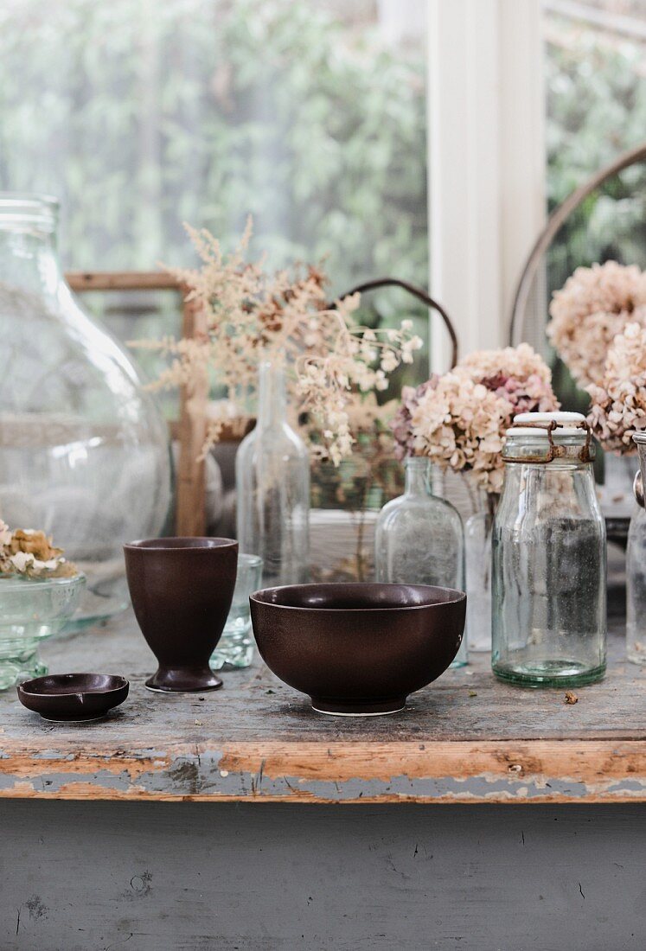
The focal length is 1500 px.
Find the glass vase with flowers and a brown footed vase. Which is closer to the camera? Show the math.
Glass vase with flowers: pixel (287, 388), depth ≈ 129.3 cm
Brown footed vase: pixel (181, 605), depth ≈ 99.9 cm
Comparison: 99.9 < 129.3
Answer: brown footed vase
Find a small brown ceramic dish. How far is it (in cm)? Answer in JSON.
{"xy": [359, 641], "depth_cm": 91.1}
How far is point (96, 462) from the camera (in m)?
1.231
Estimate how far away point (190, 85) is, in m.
1.562
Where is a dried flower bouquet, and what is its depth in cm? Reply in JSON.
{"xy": [474, 411], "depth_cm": 109.5}
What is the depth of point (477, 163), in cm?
153.8
